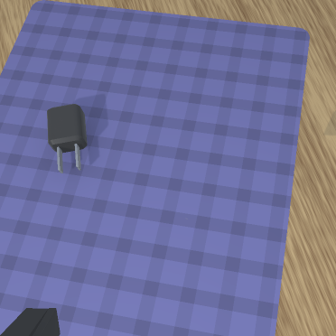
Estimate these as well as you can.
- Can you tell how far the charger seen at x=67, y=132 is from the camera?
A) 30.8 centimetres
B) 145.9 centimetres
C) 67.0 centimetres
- A)
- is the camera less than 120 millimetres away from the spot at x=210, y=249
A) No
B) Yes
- A)
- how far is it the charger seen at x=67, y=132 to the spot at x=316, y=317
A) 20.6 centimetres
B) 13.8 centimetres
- A)
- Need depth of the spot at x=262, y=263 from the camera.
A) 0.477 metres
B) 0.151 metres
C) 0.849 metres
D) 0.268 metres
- D)
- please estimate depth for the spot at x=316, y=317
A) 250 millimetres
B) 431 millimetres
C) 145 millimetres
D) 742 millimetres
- A)
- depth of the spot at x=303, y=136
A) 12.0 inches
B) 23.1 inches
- A)
